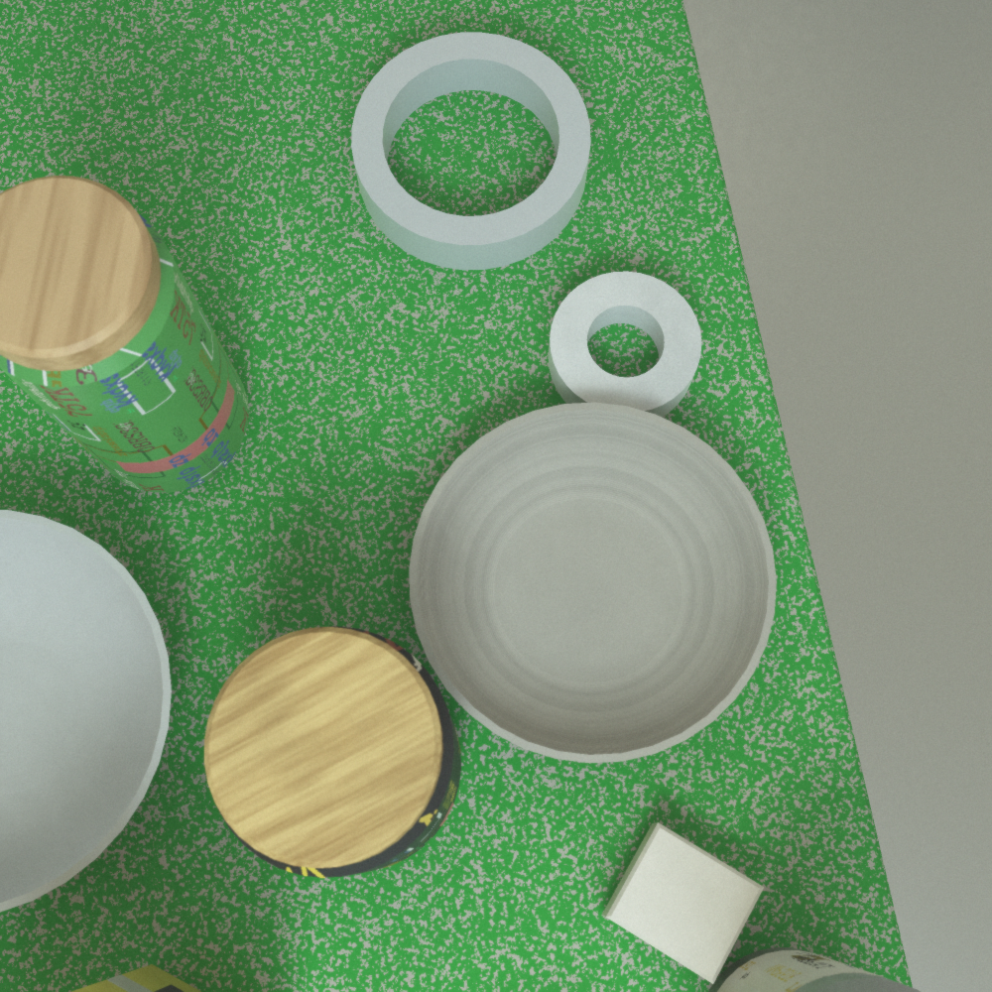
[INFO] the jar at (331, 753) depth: 39.4 cm
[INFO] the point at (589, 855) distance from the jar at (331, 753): 14.3 cm
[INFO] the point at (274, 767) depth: 39.3 cm
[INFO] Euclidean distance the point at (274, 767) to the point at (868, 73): 117.1 cm
